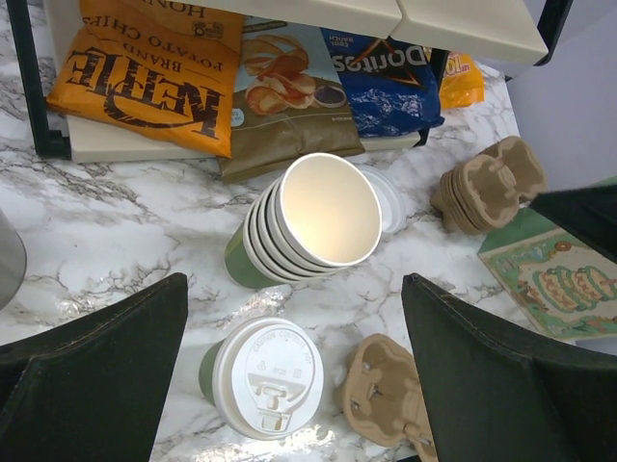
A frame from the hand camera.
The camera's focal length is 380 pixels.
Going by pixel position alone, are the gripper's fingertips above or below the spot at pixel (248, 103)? below
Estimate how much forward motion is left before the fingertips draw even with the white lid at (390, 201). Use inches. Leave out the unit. 10.2
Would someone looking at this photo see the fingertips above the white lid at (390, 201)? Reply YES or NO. NO
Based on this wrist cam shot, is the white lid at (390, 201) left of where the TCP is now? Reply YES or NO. NO
